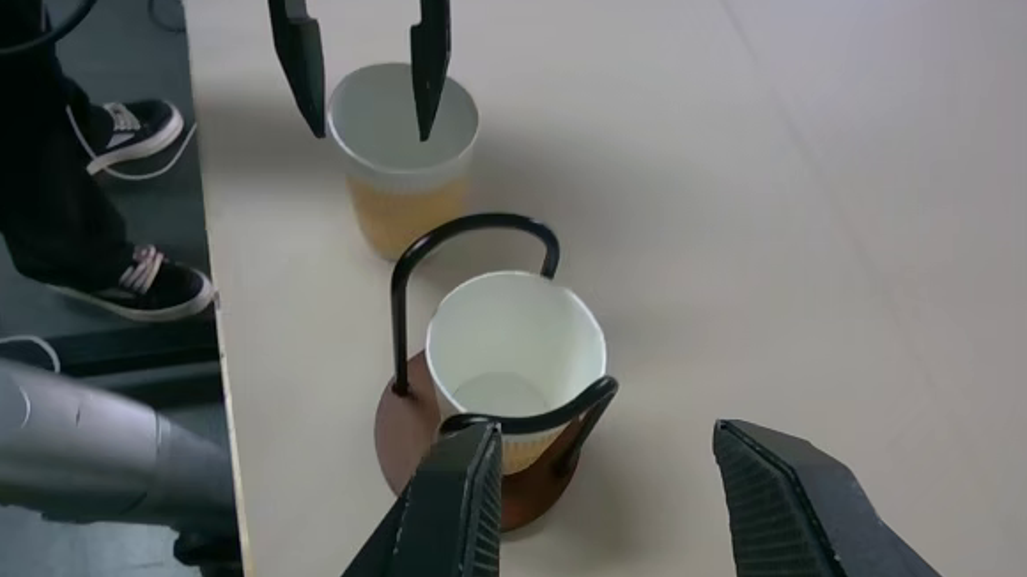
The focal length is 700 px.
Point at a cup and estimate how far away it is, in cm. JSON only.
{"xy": [408, 184], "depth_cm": 34.4}
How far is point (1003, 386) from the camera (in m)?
0.433
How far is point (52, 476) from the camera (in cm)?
47.8
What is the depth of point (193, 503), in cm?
58.6
